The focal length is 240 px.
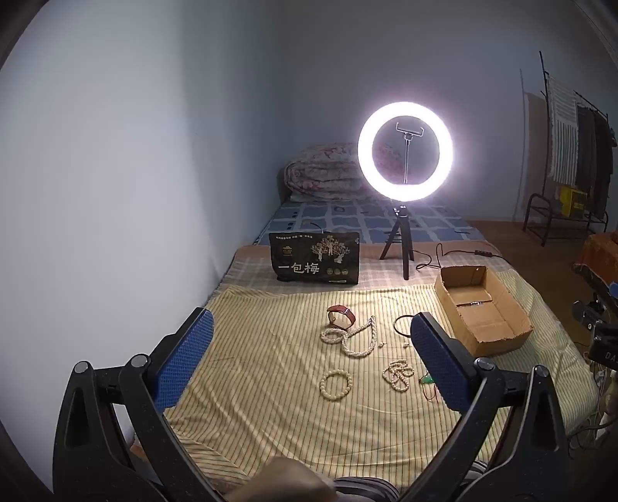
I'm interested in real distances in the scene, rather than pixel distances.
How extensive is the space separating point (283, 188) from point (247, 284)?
94.2 cm

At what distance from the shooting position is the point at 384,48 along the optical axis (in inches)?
51.55

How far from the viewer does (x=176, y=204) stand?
495 millimetres

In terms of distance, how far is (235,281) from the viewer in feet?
2.231

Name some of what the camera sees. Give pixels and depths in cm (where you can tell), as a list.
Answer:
- black snack bag [315, 257]: 63.1 cm
- tripod [404, 152]: 55.7 cm
- folded quilt [324, 172]: 133.9 cm
- red leather watch [341, 316]
- yellow striped bedspread [270, 425]: 30.0 cm
- white bead bracelet [335, 385]

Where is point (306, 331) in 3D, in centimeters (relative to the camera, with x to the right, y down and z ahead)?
(-0.7, 19.0, 49.1)

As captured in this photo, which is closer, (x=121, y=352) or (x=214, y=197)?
(x=121, y=352)

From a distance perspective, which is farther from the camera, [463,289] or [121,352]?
[463,289]

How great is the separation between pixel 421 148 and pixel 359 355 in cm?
51.5

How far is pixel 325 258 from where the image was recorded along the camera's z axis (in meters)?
0.626

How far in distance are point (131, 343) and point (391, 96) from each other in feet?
6.592

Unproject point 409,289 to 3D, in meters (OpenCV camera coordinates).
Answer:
(0.264, 0.120, 0.581)

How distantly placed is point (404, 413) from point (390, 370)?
3.73 inches

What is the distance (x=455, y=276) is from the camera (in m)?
0.551

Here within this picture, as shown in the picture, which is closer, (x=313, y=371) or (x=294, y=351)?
(x=313, y=371)

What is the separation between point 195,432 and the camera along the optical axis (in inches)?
10.54

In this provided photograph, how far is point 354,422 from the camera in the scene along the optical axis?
29.7cm

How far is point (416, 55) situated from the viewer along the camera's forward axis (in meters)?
1.297
